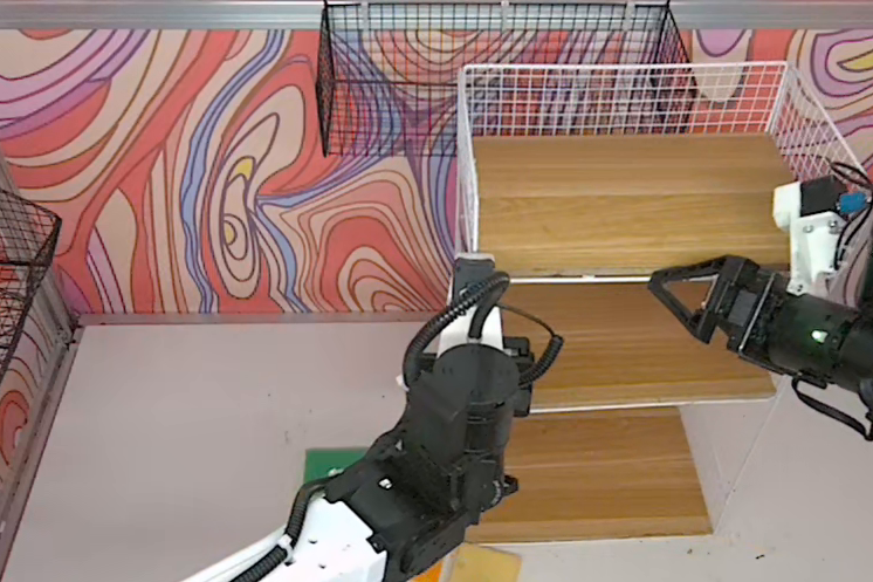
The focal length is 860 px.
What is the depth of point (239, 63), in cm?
99.4
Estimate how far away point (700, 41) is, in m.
0.993
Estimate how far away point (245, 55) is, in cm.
99.0
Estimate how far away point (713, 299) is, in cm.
63.4
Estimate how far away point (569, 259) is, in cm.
71.8
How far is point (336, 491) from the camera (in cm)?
57.4
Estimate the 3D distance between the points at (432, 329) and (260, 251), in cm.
73.6
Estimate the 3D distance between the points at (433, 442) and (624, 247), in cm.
27.9
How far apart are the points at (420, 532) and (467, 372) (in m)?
0.109
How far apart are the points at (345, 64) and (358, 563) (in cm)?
68.3
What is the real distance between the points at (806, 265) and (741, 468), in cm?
37.7
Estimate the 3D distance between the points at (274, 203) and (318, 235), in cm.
7.7
